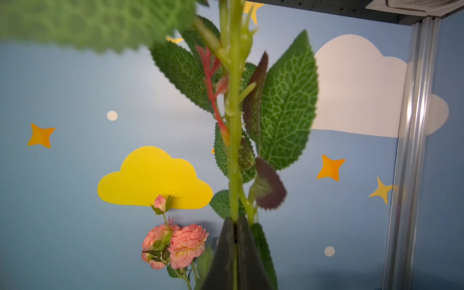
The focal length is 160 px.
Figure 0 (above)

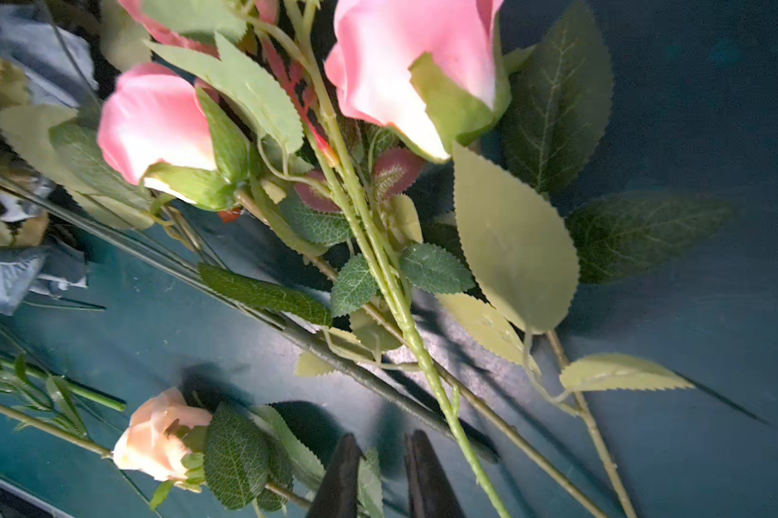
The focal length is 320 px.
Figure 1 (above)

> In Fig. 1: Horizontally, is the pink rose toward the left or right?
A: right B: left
B: left
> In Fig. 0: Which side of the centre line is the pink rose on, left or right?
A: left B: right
A: left
